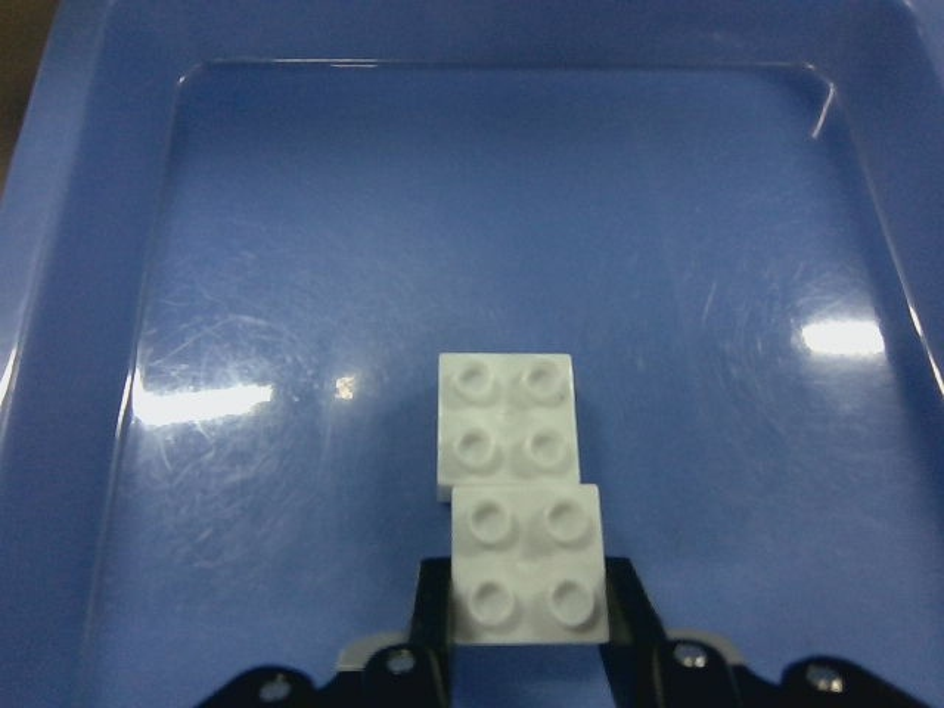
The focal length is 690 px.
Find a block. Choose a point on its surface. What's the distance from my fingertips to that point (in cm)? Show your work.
Where the fingertips would meet: pixel (525, 601), depth ≈ 16.0 cm
Block: pixel (528, 575), depth ≈ 14.1 cm
Forward = object depth - fingertip depth = 14.1 - 16.0 = -1.9 cm
Right of the fingertips ≈ -0.1 cm
Down from the fingertips ≈ -1.2 cm
Distance = √(forward² + right² + down²) = √((-1.9)² + (-0.1)² + (-1.2)²) = 2.2 cm
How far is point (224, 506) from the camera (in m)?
0.166
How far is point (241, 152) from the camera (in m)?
0.210
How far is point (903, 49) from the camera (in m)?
0.210
